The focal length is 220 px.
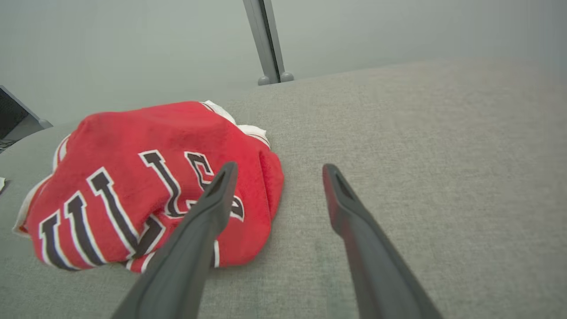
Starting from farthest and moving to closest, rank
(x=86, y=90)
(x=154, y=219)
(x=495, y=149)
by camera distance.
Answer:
(x=86, y=90)
(x=495, y=149)
(x=154, y=219)

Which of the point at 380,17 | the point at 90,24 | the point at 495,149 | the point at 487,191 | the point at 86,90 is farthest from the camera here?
the point at 86,90

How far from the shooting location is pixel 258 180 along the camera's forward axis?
18.0 cm

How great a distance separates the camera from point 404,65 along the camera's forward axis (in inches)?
13.09

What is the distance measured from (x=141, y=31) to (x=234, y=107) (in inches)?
19.01

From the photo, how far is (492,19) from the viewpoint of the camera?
47.8 cm

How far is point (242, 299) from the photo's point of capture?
0.492 ft

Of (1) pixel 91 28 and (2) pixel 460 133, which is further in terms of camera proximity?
(1) pixel 91 28

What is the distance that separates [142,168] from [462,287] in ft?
0.694

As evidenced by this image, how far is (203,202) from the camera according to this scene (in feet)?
0.262

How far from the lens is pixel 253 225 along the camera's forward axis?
0.159 m

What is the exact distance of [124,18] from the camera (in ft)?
1.836

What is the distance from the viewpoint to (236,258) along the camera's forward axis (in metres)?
0.138

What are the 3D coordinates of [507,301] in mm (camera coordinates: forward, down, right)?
(122, 89, 137)

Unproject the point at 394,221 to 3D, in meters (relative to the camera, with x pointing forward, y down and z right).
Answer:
(0.165, 0.050, 0.086)

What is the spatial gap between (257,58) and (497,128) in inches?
21.82

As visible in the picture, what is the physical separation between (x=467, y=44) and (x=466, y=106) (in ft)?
1.470

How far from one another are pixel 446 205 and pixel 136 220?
21.2 cm

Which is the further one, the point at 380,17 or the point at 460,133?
the point at 380,17

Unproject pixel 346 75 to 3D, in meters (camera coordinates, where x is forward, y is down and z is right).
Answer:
(0.347, -0.131, 0.102)

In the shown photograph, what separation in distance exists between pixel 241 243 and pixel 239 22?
1.889ft

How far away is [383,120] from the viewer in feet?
0.794
